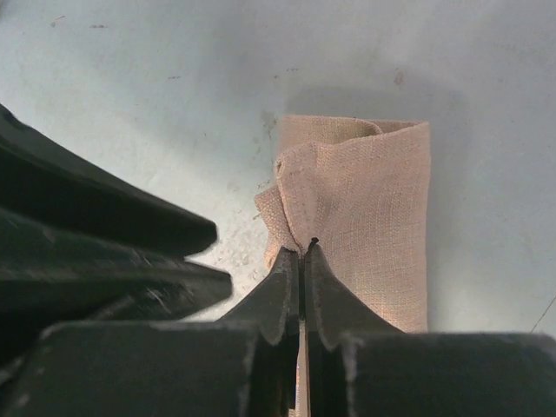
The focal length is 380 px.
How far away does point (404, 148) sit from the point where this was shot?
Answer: Point (404, 148) sits about 14.4 centimetres away.
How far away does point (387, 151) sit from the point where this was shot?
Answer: Point (387, 151) sits about 14.0 centimetres away.
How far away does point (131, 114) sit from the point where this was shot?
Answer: Point (131, 114) sits about 23.0 centimetres away.
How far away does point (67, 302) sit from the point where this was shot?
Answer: Point (67, 302) sits about 10.6 centimetres away.
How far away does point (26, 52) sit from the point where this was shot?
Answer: Point (26, 52) sits about 24.9 centimetres away.
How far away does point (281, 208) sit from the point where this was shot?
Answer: Point (281, 208) sits about 12.5 centimetres away.
